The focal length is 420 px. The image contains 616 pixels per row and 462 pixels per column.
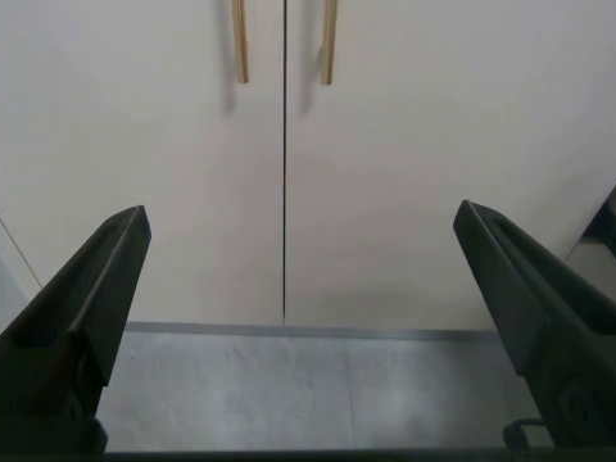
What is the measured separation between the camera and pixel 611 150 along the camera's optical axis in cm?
44.4

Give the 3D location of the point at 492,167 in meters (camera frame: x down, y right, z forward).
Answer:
(-0.066, 0.189, 0.450)

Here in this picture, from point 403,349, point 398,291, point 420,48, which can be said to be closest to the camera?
point 420,48

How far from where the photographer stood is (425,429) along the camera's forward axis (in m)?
0.67

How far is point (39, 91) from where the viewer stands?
398mm

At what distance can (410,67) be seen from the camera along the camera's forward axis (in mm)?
374

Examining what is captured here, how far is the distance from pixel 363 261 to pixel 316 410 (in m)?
0.29

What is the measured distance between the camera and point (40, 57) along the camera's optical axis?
37.6 centimetres

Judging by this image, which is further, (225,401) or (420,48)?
(225,401)

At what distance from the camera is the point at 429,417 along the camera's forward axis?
0.68 m

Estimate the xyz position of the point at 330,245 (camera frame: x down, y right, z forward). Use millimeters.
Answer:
(18, 26, 522)

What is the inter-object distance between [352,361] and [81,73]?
23.02 inches

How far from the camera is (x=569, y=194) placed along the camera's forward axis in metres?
0.48

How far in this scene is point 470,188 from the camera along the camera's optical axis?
1.532 ft

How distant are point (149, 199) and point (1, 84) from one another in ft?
0.61

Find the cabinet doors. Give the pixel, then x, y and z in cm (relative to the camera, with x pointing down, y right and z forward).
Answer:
(403, 167), at (-6.5, 9.7, 44.4)

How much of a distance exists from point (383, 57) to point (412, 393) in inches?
21.42

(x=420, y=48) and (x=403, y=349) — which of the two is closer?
(x=420, y=48)
